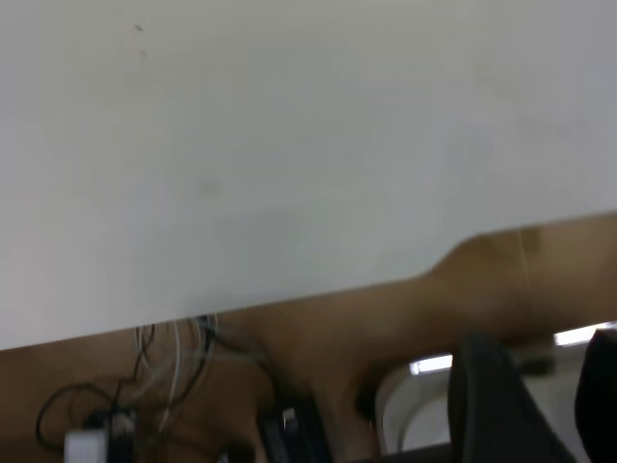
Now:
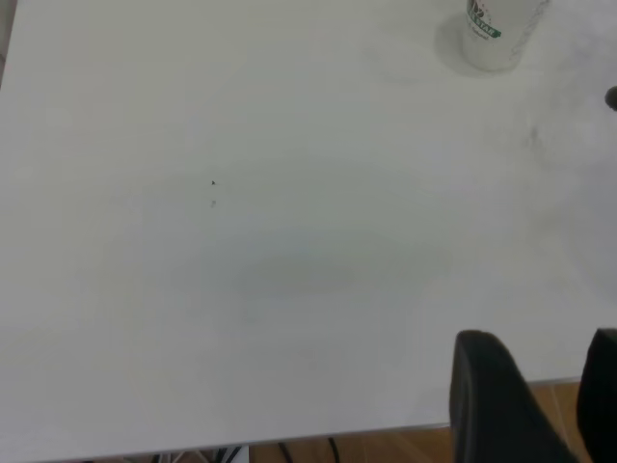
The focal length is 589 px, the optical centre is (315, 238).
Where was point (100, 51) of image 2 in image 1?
out of view
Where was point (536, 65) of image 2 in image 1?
out of view
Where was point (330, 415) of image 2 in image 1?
[295, 280]
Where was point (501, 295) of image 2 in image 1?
[463, 145]
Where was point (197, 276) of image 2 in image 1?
[139, 147]
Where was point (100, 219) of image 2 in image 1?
[17, 86]
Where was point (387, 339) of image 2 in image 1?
[347, 201]
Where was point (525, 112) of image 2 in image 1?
out of view
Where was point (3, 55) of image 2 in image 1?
out of view
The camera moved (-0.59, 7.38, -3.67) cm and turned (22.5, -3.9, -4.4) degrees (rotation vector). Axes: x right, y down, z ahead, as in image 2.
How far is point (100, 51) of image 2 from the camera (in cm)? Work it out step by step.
Match in image 1: out of view, so can't triangulate
Depth by eye ~ 62.8 cm
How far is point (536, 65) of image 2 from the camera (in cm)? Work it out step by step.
Match in image 1: out of view, so can't triangulate
Depth by eye ~ 60.0 cm
